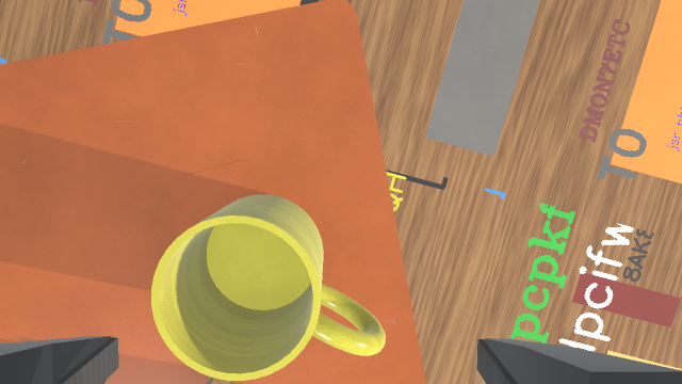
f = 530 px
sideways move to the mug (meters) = left: 0.04
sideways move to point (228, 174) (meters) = left: 0.05
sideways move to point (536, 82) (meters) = right: 0.12
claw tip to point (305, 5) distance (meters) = 0.20
